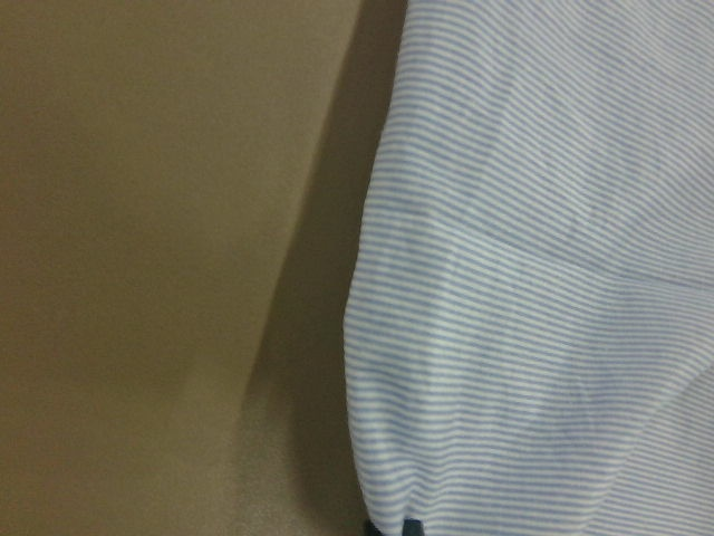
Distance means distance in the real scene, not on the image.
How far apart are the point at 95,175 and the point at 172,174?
1.9cm

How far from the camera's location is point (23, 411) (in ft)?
0.446

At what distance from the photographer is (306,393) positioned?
0.164 m

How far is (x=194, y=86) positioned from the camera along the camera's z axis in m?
0.143

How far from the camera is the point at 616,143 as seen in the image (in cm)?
18.5

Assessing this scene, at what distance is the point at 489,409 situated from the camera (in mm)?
167

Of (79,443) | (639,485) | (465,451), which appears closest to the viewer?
(79,443)

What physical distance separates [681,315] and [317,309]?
0.458 ft

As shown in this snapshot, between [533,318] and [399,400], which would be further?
[533,318]

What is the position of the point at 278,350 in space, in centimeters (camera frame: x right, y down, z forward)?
(-2.4, 2.4, 16.0)

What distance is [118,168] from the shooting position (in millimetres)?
139

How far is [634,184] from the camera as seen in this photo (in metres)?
0.187

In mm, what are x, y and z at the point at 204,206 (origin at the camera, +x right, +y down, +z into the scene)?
(-44, -19, 148)

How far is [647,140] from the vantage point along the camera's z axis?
0.622 ft

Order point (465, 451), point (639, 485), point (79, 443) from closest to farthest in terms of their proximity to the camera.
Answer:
point (79, 443) < point (465, 451) < point (639, 485)

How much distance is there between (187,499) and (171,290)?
0.206ft

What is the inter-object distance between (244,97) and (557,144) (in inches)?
3.99

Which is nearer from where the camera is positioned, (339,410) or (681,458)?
(339,410)

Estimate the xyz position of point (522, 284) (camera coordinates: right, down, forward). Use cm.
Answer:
(5.4, 0.4, 17.1)

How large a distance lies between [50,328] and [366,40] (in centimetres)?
12.2

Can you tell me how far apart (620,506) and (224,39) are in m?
0.209

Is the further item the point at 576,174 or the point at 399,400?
the point at 576,174

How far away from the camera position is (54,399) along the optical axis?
0.138 m
